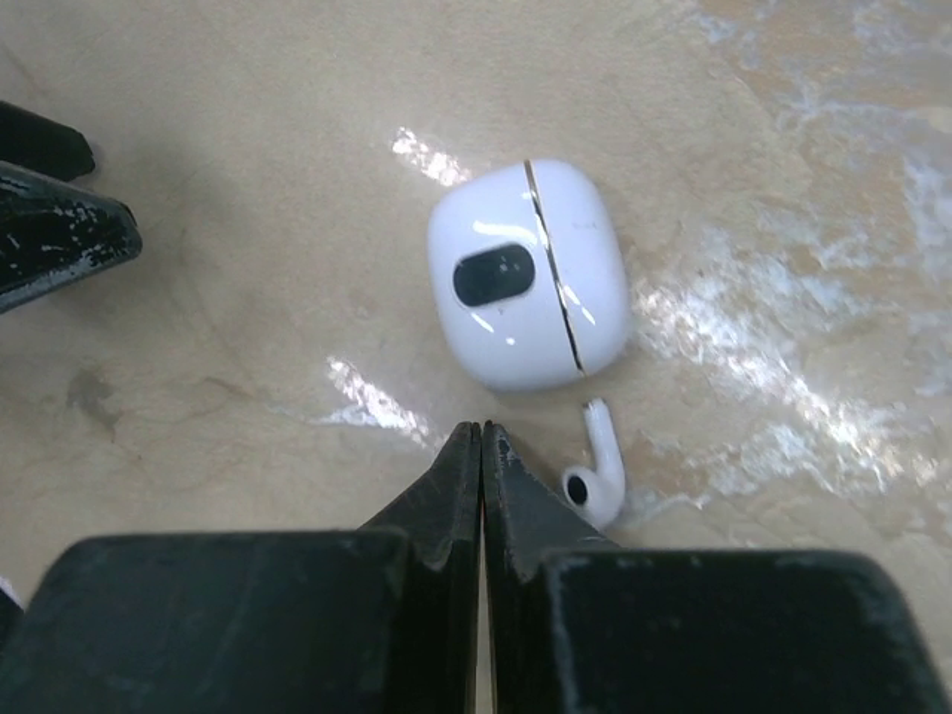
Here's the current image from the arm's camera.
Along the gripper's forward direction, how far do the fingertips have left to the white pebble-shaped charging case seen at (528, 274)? Still 17 mm.
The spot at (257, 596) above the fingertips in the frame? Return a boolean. False.
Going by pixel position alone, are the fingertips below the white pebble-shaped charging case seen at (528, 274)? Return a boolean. True.
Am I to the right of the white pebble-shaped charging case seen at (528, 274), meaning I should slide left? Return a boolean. false
